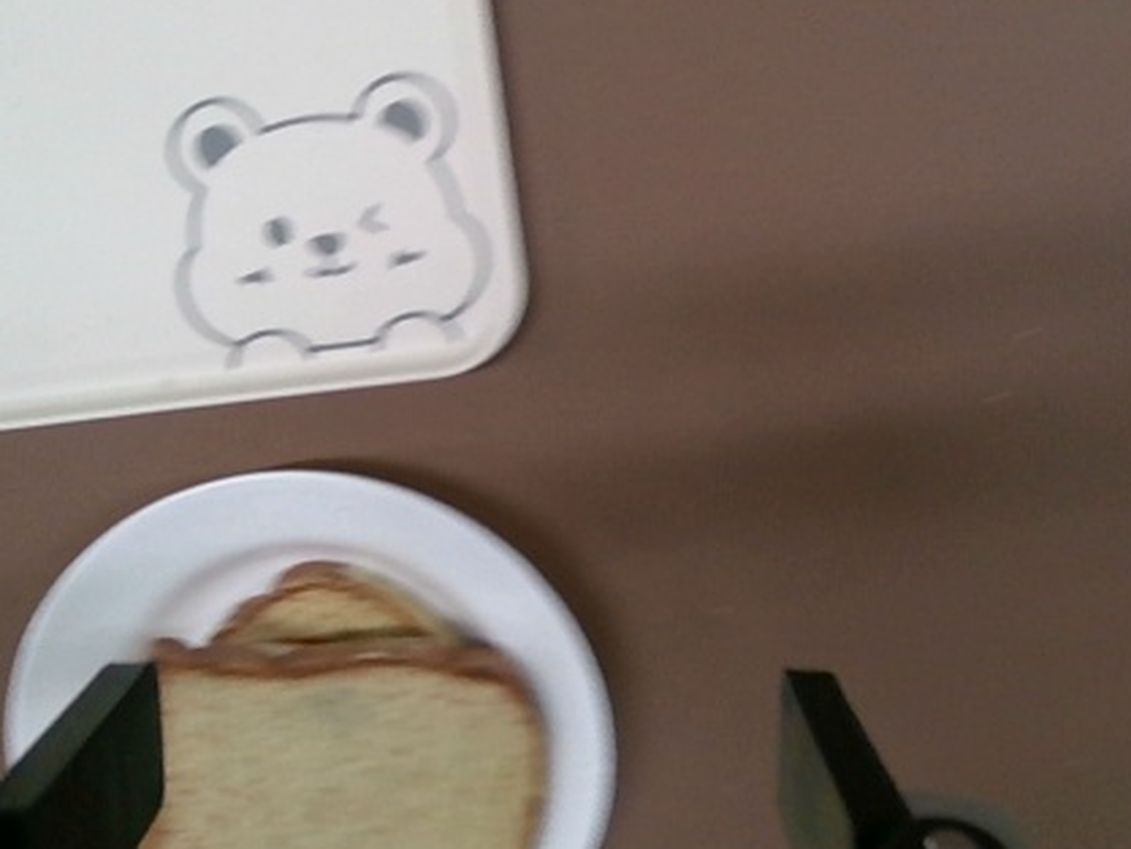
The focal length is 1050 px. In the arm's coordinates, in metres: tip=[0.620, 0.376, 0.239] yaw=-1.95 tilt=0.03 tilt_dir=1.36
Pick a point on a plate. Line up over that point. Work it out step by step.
Plate: pixel (207, 546)
Where the gripper would land: (534, 395)
Gap right in the image ~ -0.122 m
Gap up in the image ~ -0.052 m
Image right, in the arm's axes = (cos(yaw), sin(yaw)) = (cos(-1.95), sin(-1.95)) = (-0.370, -0.929)
Image up, in the arm's axes = (-sin(yaw), cos(yaw)) = (0.929, -0.370)
Move = gap right * image right + gap up * image up = -0.122 * (-0.370, -0.929) + (-0.052) * (0.929, -0.370) = (-0.003, 0.133) m
New position = tip + move = (0.620, 0.376) + (-0.003, 0.133) = (0.617, 0.509) m
Length of the move = sqrt((-0.003)**2 + 0.133**2) = 0.133 m
Lined up before moving (within 0.02 m)? 0.133 >= 0.02, so no
